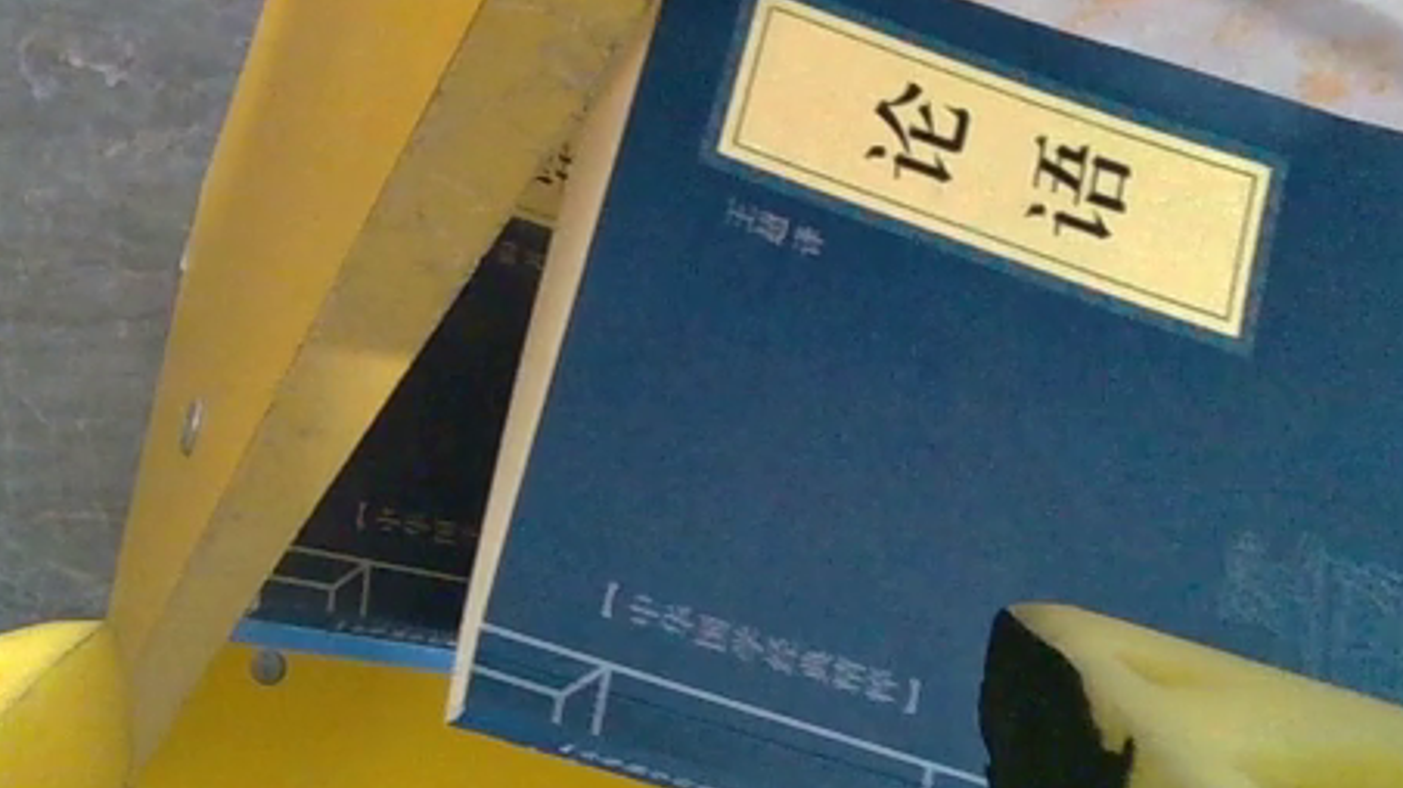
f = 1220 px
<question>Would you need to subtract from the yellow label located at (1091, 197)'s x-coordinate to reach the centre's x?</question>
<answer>Yes</answer>
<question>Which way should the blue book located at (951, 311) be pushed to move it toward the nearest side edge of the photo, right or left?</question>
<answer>Right</answer>
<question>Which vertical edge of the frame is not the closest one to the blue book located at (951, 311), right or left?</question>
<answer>Left</answer>
